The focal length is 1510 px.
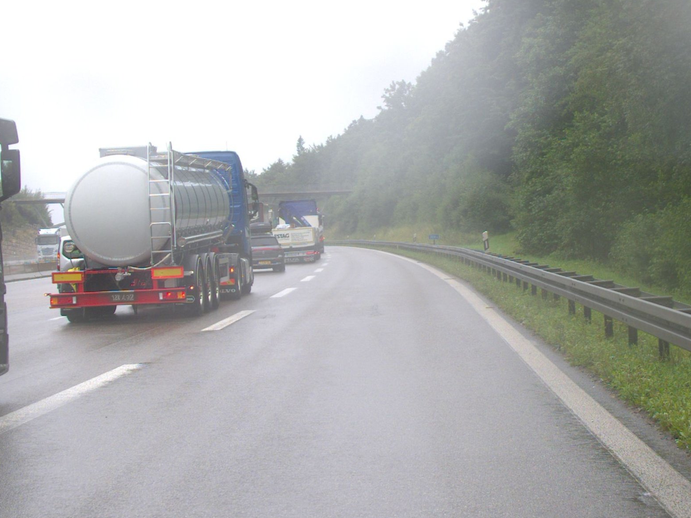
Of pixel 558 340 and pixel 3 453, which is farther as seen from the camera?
pixel 558 340

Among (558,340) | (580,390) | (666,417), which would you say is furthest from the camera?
(558,340)

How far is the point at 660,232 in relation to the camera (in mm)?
47294

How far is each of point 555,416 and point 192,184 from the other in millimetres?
17218

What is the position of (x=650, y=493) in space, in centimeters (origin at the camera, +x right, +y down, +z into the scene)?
(177, 135, 879)

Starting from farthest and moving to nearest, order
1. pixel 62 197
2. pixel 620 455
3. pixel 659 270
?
pixel 659 270 → pixel 62 197 → pixel 620 455

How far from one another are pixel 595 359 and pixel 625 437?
495 centimetres

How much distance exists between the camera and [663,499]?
8670 millimetres

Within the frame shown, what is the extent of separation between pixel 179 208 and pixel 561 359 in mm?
11392

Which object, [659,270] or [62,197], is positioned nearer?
[62,197]

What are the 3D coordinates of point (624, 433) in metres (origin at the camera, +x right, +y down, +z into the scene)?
(2.04, 1.26, 11.06)

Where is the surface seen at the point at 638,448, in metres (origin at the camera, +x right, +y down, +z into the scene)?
(2.02, 1.30, 10.44)

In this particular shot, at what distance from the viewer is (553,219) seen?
234 ft

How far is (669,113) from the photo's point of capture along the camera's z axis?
3899 cm

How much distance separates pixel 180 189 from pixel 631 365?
13.9 meters

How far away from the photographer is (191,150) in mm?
31756

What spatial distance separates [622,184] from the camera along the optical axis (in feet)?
195

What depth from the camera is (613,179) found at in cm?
5800

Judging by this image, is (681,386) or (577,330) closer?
(681,386)

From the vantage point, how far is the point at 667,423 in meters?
11.3

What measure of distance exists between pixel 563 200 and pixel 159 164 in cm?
3995

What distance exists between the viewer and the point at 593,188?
191 ft

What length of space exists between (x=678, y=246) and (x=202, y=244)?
1543 centimetres
